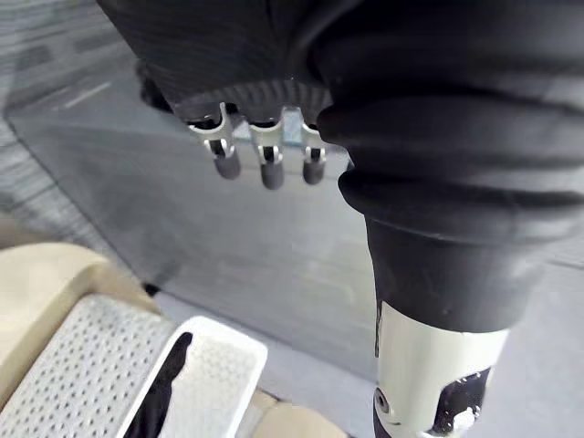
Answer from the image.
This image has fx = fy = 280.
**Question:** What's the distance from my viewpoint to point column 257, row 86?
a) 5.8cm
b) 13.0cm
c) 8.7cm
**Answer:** c

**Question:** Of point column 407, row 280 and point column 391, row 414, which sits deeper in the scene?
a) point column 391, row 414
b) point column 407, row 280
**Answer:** a

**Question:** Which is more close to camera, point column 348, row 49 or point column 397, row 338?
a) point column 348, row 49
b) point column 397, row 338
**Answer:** a

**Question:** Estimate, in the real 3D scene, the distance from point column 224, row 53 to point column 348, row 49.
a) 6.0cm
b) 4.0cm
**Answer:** b

